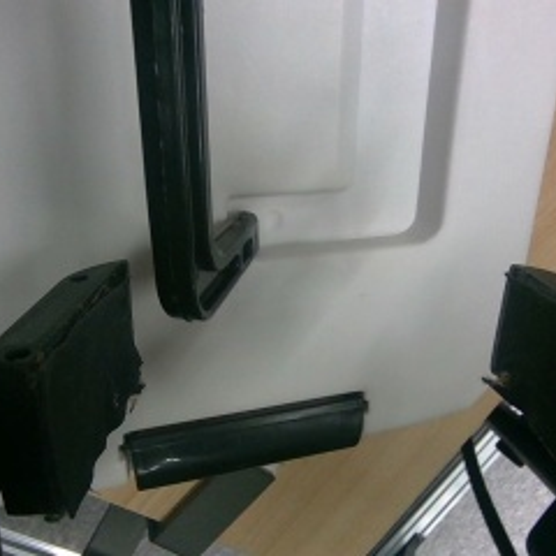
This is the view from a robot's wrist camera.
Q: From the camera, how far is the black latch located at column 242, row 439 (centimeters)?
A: 13.7 cm
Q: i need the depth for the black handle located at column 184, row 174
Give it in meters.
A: 0.066 m
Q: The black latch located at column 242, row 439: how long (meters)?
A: 0.066 m
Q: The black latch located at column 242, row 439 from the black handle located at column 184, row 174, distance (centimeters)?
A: 9.1 cm
